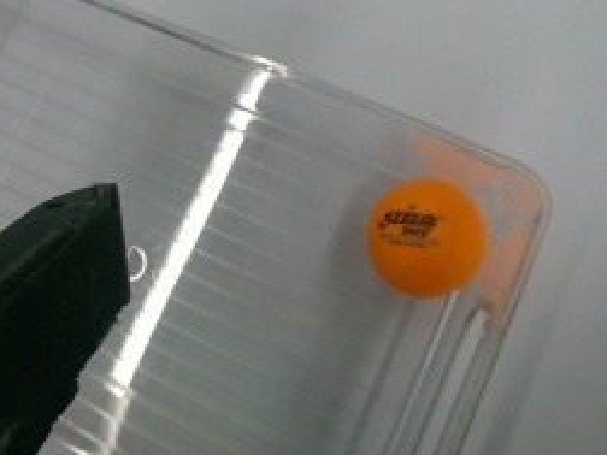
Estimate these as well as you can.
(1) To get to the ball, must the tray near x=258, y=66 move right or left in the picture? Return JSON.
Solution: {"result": "right"}
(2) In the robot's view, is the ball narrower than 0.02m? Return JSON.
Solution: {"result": false}
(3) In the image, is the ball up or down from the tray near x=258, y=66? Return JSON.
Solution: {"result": "down"}
